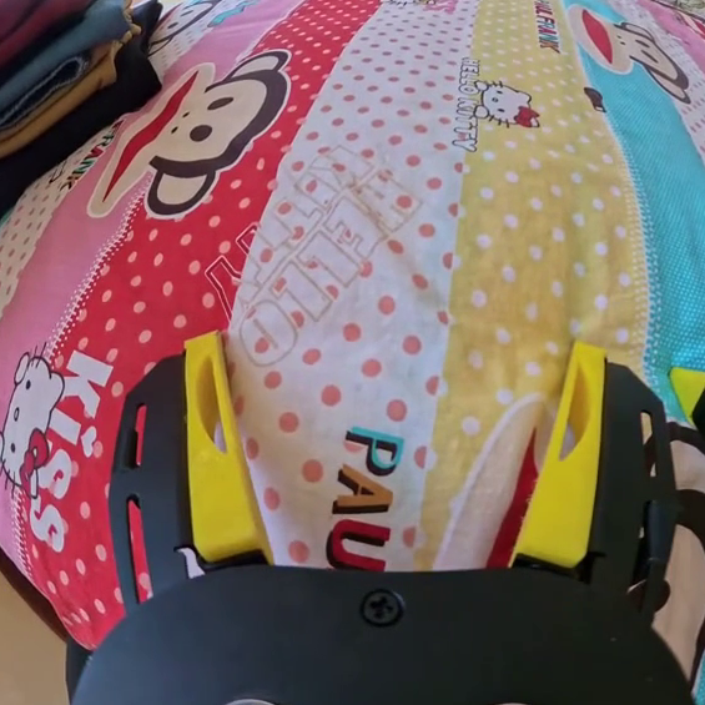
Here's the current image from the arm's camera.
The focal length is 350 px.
[INFO] viewer distance to the striped bedspread near x=393, y=222 (mm): 165
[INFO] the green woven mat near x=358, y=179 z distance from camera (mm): green woven mat not visible
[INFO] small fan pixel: not in the image
